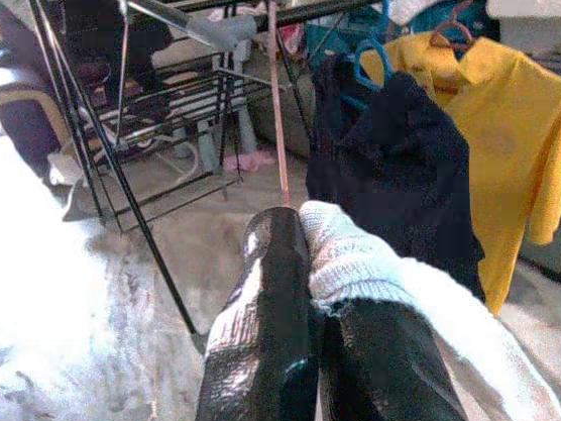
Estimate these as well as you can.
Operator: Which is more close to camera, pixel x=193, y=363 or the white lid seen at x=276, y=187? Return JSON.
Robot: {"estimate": null}
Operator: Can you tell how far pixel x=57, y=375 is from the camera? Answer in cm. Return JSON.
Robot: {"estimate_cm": 104.9}
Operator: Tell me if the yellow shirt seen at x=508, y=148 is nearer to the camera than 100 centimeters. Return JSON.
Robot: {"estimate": true}
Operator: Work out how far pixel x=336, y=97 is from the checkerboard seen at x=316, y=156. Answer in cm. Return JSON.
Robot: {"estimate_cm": null}
